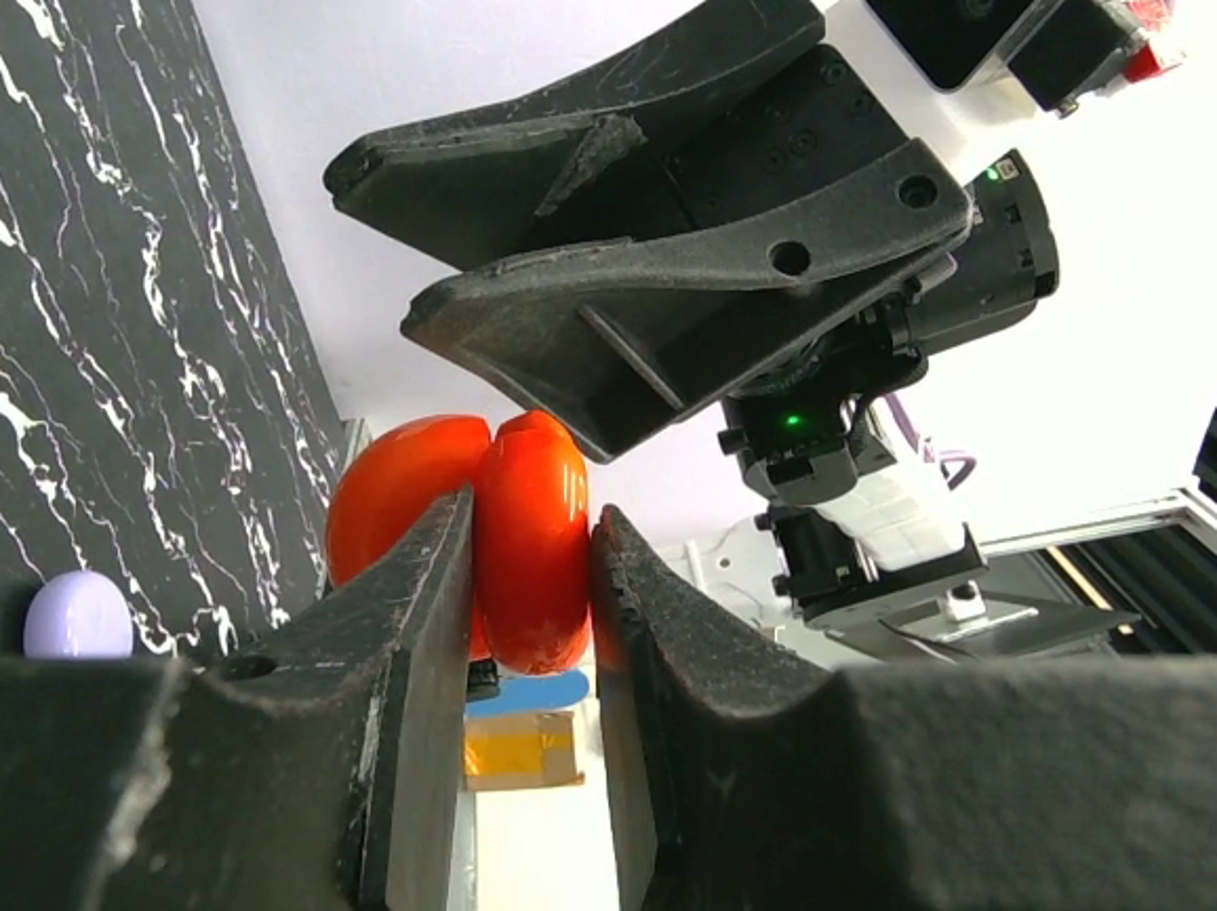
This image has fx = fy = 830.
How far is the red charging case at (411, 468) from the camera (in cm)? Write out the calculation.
Real size ≈ 3.7 cm
Opposite edges: (326, 543), (472, 416)
Size in the image = √((472 - 326)² + (543 - 416)²) = 194 px
Depth = focal length × real size / size in the image = 830 × 3.7 / 194 = 15.8 cm
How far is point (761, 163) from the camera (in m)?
0.20
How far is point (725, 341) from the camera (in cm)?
19.3
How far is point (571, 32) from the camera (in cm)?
65.7
